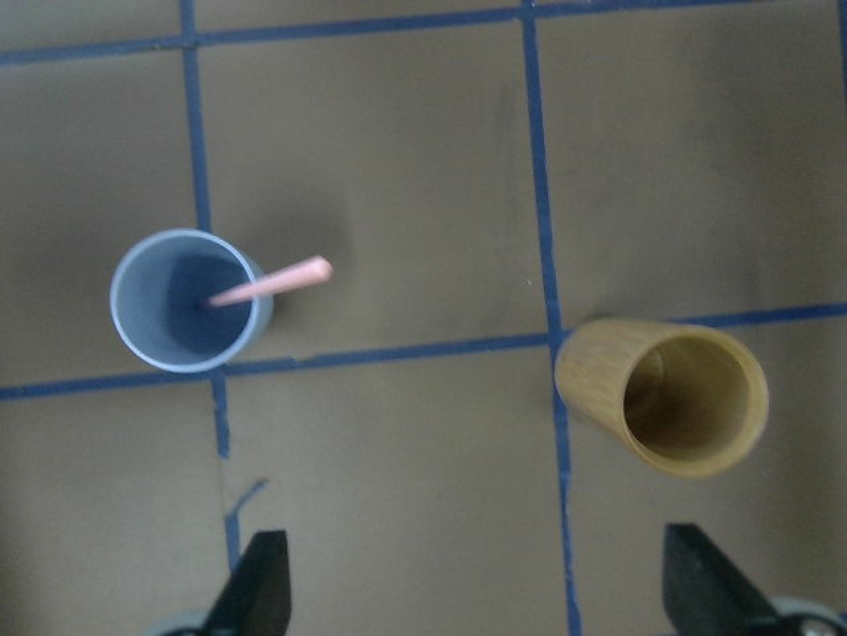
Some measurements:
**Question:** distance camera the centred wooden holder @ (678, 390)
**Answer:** approximately 41.2 centimetres

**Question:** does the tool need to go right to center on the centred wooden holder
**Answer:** yep

